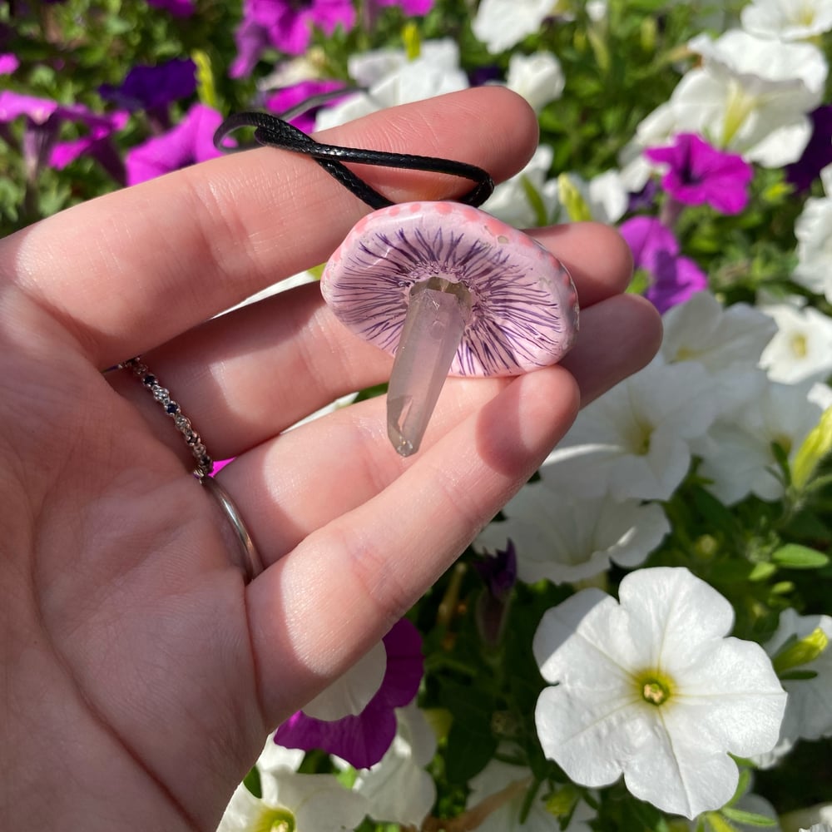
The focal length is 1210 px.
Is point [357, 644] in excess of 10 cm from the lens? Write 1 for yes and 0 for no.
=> 1
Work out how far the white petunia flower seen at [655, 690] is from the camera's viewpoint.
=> Its depth is about 30.0 cm.
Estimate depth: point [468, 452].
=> I'd estimate 29.2 cm.
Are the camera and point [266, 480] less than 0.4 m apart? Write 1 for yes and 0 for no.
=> 1
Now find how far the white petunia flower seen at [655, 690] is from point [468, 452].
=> approx 7.6 cm
